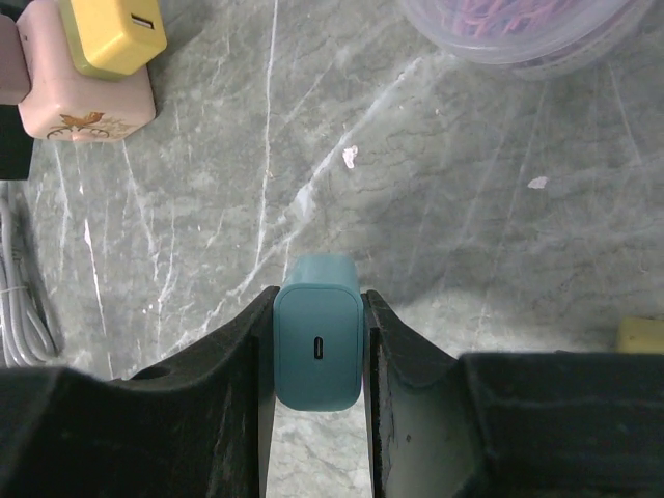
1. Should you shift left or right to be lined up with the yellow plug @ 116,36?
left
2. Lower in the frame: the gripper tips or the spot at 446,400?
the spot at 446,400
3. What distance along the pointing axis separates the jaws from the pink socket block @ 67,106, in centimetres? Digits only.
10.7
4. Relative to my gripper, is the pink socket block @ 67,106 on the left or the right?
left
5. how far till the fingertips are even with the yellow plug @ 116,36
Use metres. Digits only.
0.113
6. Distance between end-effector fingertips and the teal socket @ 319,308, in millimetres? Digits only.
28
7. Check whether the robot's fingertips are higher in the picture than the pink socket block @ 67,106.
no
